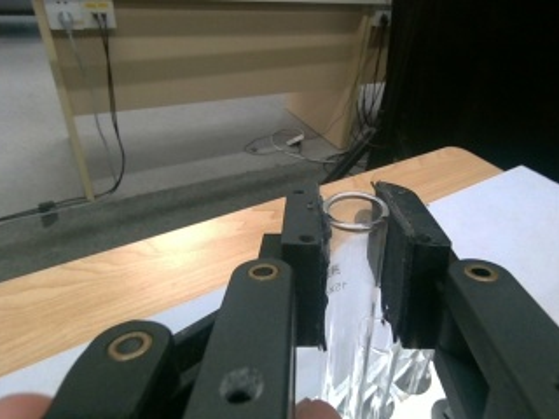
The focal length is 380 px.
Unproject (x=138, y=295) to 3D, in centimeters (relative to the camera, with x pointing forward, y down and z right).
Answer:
(30.5, 6.8, -10.9)

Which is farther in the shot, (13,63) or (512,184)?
(13,63)

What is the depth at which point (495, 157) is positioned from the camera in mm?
1166

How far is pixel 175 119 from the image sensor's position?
2.102m

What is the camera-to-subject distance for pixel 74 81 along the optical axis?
1.221 metres

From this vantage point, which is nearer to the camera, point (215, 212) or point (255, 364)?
point (255, 364)

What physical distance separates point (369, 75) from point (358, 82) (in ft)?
0.208

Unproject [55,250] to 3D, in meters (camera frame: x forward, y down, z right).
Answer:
(1.272, 0.132, -0.718)

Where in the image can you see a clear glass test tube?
[350,262]

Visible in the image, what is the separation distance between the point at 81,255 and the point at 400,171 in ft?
3.681

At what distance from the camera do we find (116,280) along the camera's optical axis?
1.039 feet

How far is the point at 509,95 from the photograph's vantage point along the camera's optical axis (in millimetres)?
1086

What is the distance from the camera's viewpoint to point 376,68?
1693mm

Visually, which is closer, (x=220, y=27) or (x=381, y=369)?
(x=381, y=369)

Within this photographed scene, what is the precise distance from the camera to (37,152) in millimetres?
1743

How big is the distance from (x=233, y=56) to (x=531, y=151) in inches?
41.58

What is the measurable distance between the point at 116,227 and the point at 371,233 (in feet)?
4.644

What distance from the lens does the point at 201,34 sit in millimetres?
1323
